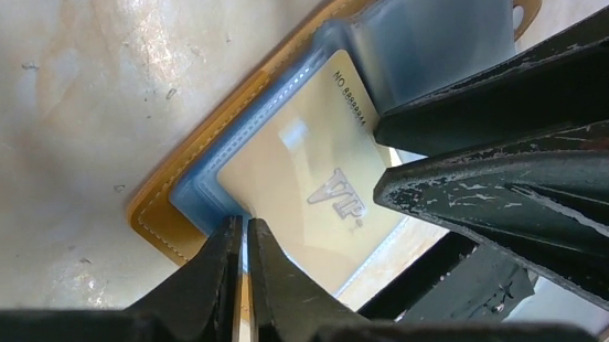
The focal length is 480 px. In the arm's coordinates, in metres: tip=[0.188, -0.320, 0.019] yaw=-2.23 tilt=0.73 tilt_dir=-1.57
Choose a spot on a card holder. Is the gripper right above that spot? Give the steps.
Card holder: pixel (159, 223)
Going straight down, the gripper lands at: (225, 219)
Gap right in the image ≈ -0.024 m
Gap up in the image ≈ 0.008 m
Image right, in the arm's axes = (cos(yaw), sin(yaw)) = (cos(-2.23), sin(-2.23)) = (-0.612, -0.790)
Image up, in the arm's axes = (-sin(yaw), cos(yaw)) = (0.790, -0.612)
Move = gap right * image right + gap up * image up = -0.024 * (-0.612, -0.790) + 0.008 * (0.790, -0.612) = (0.021, 0.014) m
Goal = tip + move = (0.188, -0.320) + (0.021, 0.014) = (0.209, -0.306) m
Distance to move = sqrt(0.021^2 + 0.014^2) = 0.025 m
Lined up (within 0.02 m)? 0.025 >= 0.02, so no
